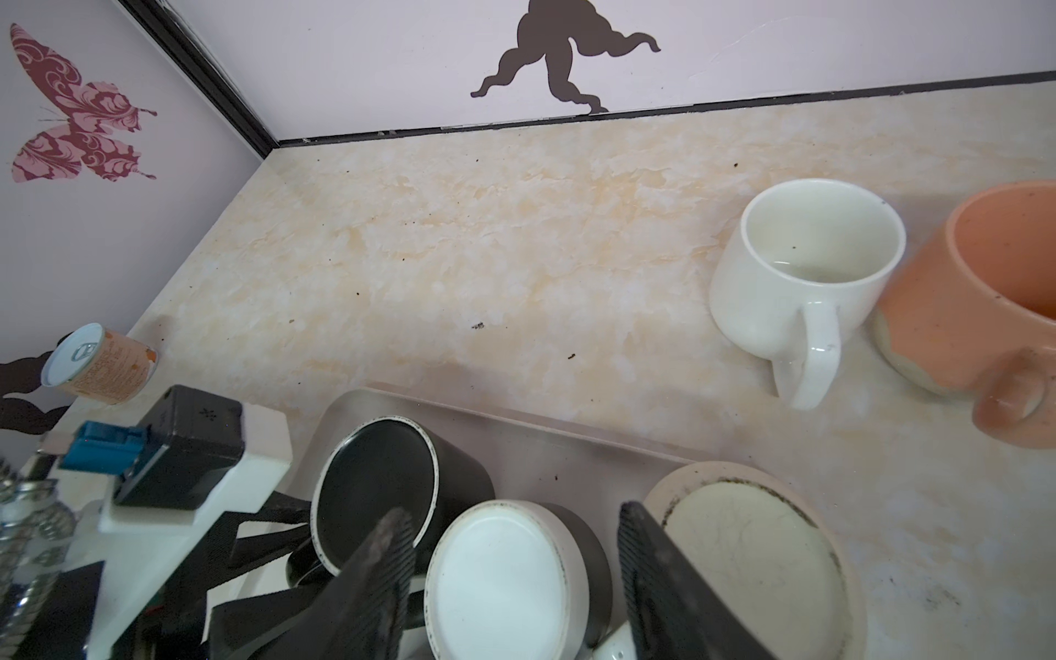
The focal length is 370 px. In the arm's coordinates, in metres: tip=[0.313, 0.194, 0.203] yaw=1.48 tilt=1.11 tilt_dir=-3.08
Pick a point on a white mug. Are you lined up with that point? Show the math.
White mug: pixel (815, 248)
Where the gripper would land, going straight down: (564, 553)
Gap right in the picture: about 0.197 m
Gap up in the picture: about 0.185 m
Picture right, in the arm's axes = (cos(yaw), sin(yaw)) = (cos(1.48), sin(1.48)) = (0.091, 0.996)
Picture up, in the arm's axes = (-sin(yaw), cos(yaw)) = (-0.996, 0.091)
Move = gap right * picture right + gap up * picture up = 0.197 * (0.091, 0.996) + 0.185 * (-0.996, 0.091) = (-0.166, 0.213) m
Target = tip + move = (0.313, 0.194) + (-0.166, 0.213) = (0.147, 0.407) m
Distance to move = sqrt((-0.166)^2 + 0.213^2) = 0.270 m
Lined up (within 0.02 m)? 0.270 >= 0.02, so no
